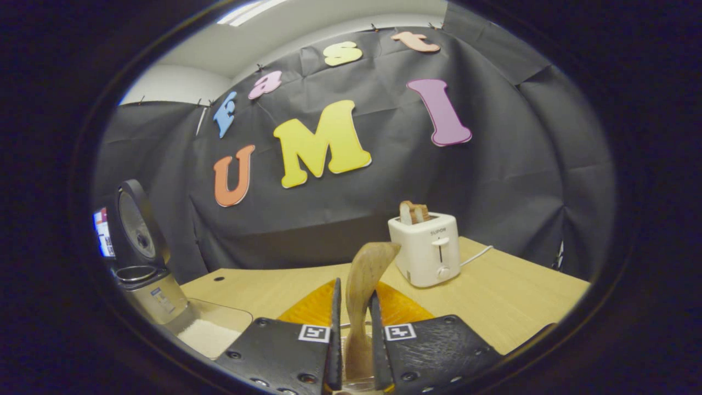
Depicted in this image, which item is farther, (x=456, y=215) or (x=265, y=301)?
(x=456, y=215)

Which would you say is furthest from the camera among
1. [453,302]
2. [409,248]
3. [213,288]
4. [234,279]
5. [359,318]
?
[234,279]

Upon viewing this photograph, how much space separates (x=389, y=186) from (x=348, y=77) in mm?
569

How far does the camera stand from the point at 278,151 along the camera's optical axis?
2.197 ft

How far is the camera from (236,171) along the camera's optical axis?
0.745 meters

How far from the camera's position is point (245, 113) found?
2.398ft

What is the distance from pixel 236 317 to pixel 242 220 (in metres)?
0.545

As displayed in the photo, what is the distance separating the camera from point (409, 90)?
0.489 m

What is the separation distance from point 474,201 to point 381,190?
1.070 feet

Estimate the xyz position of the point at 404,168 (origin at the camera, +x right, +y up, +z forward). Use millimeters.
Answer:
(173, 158, 536)

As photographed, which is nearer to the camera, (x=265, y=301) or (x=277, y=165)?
(x=265, y=301)

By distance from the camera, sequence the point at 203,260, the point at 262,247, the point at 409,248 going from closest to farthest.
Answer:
the point at 409,248 < the point at 262,247 < the point at 203,260

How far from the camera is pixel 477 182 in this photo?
482 mm

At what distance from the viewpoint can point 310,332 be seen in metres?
0.064

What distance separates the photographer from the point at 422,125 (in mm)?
494

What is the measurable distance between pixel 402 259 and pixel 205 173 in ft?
3.872

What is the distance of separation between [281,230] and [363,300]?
2.067 ft

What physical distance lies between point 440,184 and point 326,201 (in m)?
0.386

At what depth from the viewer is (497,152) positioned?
0.429 metres

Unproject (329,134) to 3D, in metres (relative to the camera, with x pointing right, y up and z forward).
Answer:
(-0.071, 0.324, 0.595)

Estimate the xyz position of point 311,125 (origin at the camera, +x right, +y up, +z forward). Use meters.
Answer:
(-0.149, 0.384, 0.617)

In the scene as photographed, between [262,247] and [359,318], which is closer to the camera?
[359,318]

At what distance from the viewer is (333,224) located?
2.024ft
